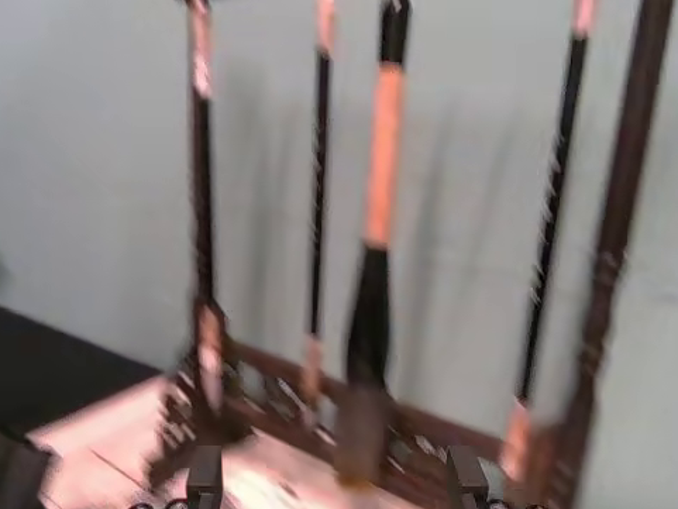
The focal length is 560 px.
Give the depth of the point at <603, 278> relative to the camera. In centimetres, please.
23 centimetres, roughly.
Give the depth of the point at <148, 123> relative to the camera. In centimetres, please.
54 centimetres, roughly.
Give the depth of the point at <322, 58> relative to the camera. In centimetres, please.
29 centimetres, roughly.
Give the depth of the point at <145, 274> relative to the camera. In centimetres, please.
58 centimetres, roughly.
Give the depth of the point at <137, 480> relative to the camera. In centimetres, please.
39 centimetres, roughly.
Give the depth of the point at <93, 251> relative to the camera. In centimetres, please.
62 centimetres, roughly.
